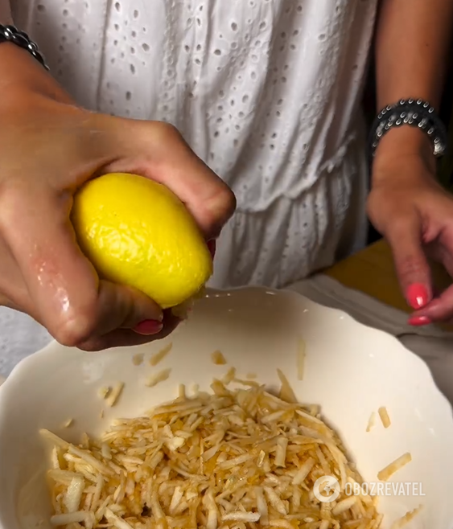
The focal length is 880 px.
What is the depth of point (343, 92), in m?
0.739
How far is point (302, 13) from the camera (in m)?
0.670
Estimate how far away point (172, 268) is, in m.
0.472
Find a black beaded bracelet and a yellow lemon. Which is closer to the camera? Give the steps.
Black beaded bracelet: at (412, 119), depth ≈ 71.6 cm
Yellow lemon: at (142, 237), depth ≈ 46.8 cm
Compare the depths: 46.8 < 71.6
Answer: yellow lemon
